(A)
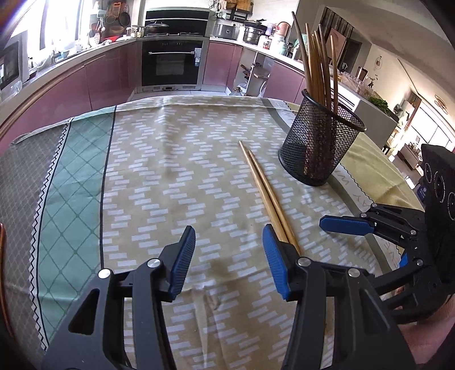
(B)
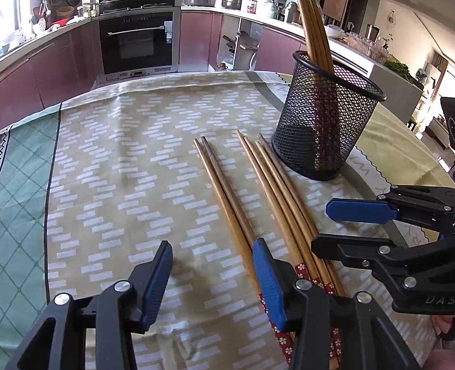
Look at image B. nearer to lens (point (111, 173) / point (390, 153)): Point (111, 173)
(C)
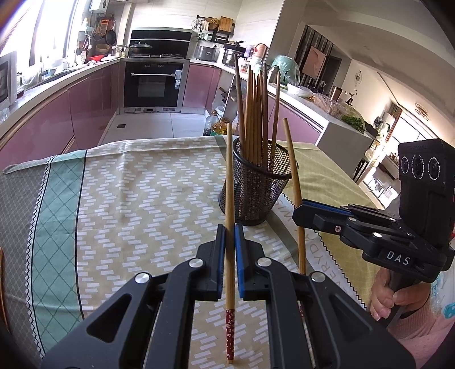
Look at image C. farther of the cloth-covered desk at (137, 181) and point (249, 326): The cloth-covered desk at (137, 181)
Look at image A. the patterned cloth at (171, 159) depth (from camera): 7.3 inches
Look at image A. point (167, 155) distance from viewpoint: 7.3 inches
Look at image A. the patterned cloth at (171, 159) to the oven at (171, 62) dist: 87.1 inches
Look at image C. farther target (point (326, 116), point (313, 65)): Point (313, 65)
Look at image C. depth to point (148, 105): 78.7 inches
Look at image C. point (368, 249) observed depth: 3.2 inches
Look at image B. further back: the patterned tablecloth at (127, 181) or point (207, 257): The patterned tablecloth at (127, 181)
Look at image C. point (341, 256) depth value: 9.1 inches
